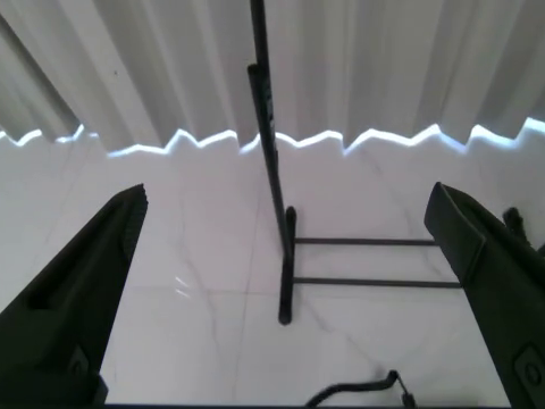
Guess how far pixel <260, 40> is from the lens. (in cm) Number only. 51.9
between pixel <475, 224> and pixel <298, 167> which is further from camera pixel <298, 167>
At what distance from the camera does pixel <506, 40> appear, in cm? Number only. 112.3
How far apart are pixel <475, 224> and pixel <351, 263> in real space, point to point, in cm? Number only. 102.7
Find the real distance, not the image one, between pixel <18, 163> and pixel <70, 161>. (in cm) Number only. 23.5
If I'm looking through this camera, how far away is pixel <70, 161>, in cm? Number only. 148.8
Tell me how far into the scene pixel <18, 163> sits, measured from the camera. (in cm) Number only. 150.0
